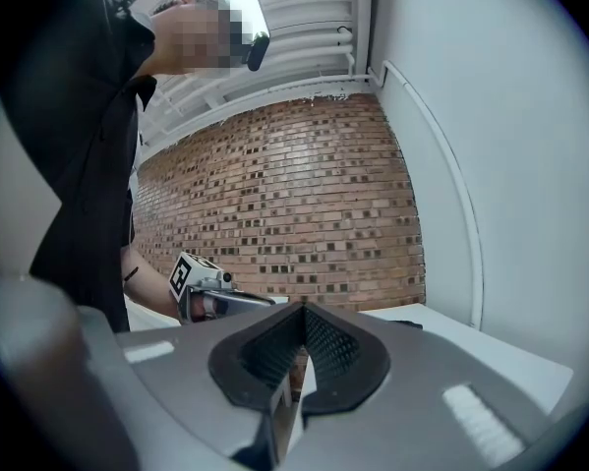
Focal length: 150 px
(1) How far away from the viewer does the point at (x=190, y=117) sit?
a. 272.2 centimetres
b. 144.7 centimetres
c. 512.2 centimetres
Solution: b.
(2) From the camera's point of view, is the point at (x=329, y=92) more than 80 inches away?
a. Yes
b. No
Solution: b.
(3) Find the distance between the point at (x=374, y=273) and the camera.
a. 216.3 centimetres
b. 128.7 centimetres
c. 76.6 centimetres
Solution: c.
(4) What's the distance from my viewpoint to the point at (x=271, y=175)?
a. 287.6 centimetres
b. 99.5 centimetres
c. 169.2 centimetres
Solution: b.
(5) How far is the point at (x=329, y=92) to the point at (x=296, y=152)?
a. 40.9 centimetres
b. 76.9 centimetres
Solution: b.
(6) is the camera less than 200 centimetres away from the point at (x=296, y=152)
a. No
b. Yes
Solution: b.
